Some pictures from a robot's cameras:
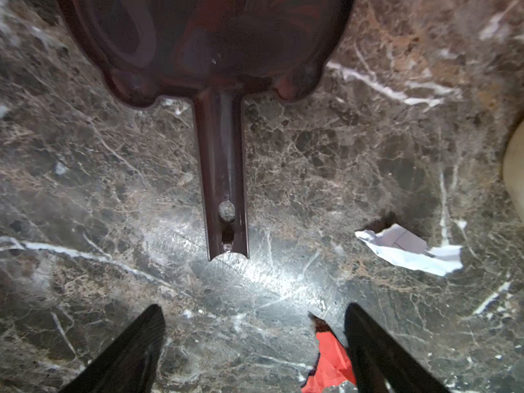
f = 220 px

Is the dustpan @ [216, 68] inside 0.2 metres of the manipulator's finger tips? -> Yes.
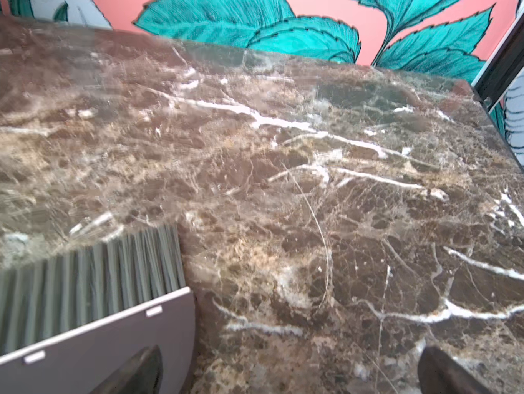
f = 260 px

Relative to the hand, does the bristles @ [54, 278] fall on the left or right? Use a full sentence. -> To bring the tool in line with the bristles @ [54, 278], nudge it left.
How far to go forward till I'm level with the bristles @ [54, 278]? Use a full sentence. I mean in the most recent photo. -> Along the gripper's pointing direction, the bristles @ [54, 278] lies ahead of the fingertips by 0.071 metres.
